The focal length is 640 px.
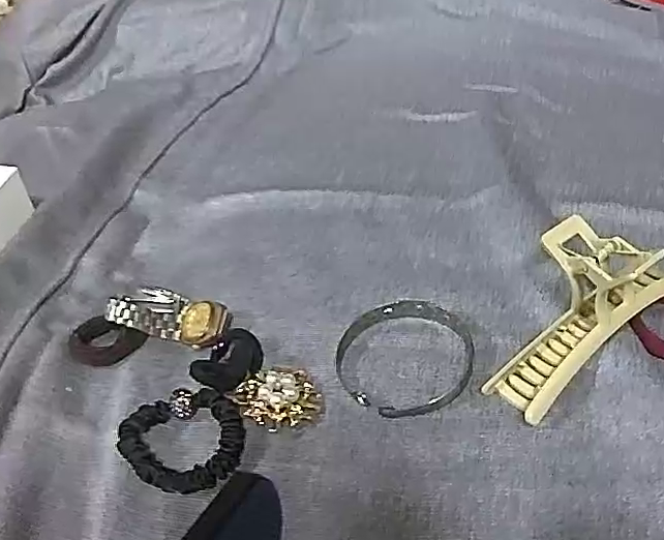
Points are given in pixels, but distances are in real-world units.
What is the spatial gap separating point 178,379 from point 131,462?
0.05 m

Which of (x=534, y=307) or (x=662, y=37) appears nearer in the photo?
(x=534, y=307)

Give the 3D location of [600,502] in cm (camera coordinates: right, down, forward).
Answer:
(9.5, 8.7, 20.7)

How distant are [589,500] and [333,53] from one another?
0.53 m

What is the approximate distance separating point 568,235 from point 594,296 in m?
0.03

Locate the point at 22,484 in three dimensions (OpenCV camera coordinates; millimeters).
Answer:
(-156, 96, 268)

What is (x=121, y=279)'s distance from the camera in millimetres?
384

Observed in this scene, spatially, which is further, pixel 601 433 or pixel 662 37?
pixel 662 37

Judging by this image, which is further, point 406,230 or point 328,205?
point 328,205

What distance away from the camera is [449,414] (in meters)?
0.26

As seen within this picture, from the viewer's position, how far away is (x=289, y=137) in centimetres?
48.1

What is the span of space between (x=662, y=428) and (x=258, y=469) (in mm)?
164

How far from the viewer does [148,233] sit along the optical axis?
0.42m

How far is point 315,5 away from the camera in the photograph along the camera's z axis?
0.67 metres

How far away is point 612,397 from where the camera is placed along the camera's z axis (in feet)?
0.77

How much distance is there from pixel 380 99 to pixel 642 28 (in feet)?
0.99

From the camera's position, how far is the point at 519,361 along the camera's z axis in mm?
257

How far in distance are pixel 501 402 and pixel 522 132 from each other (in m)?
0.24

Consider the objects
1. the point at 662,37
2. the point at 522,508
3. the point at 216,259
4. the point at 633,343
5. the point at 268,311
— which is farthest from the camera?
the point at 662,37

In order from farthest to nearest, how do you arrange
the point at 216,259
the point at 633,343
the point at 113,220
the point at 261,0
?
the point at 261,0
the point at 113,220
the point at 216,259
the point at 633,343

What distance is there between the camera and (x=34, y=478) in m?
0.27

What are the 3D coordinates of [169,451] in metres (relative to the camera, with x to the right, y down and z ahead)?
(-0.076, 0.077, 0.269)

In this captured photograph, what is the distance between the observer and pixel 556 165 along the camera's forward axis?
387 mm
